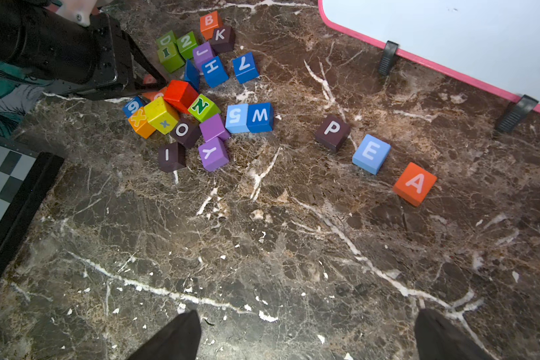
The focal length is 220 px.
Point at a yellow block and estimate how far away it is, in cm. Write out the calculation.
Pixel: (163, 117)
Edges: (151, 125), (170, 105)
Span in pixels = sqrt((170 - 151)^2 + (125 - 105)^2) = 28 px
Real span ≈ 3.6 cm
Depth = focal length * real span / span in pixels = 220 * 3.6 / 28 = 28.3 cm
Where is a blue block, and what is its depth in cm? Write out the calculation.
Pixel: (370, 156)
Edges: (363, 168), (379, 139)
Span in pixels = sqrt((379 - 363)^2 + (168 - 139)^2) = 33 px
Real span ≈ 3.4 cm
Depth = focal length * real span / span in pixels = 220 * 3.4 / 33 = 22.7 cm
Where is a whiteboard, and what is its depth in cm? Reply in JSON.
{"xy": [531, 44], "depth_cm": 19.4}
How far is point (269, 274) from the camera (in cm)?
24.3
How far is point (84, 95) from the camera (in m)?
0.271
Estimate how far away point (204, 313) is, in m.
0.245
